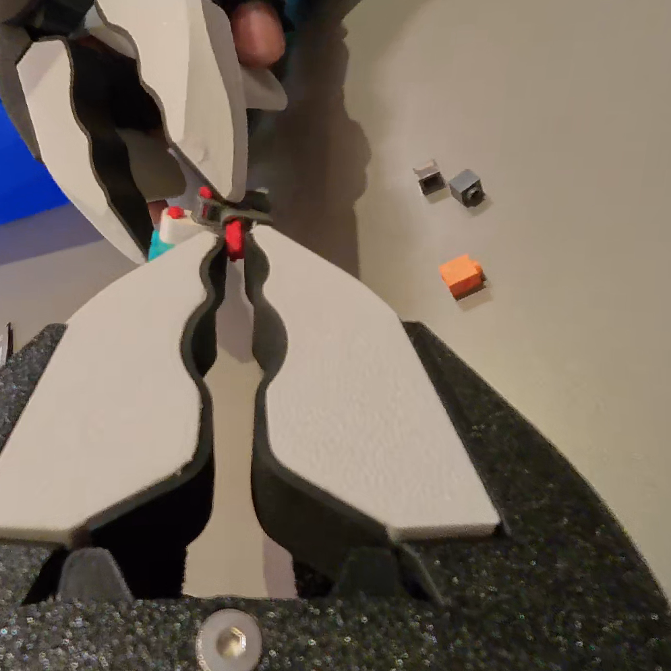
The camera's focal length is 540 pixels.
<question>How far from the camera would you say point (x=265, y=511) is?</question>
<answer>I'd estimate 7.7 cm.</answer>
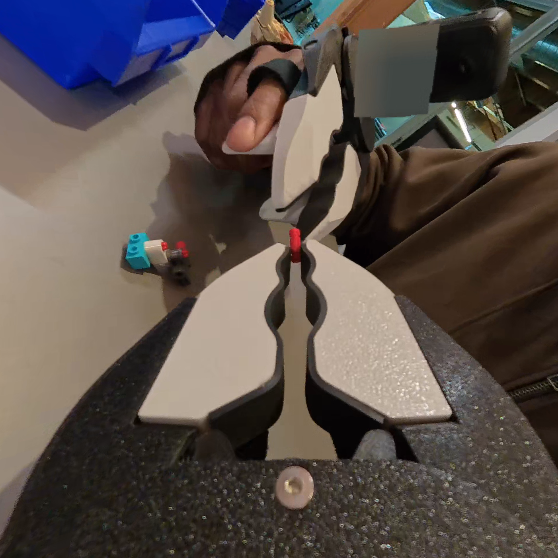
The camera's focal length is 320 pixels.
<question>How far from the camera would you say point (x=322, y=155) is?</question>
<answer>I'd estimate 15.1 cm.</answer>
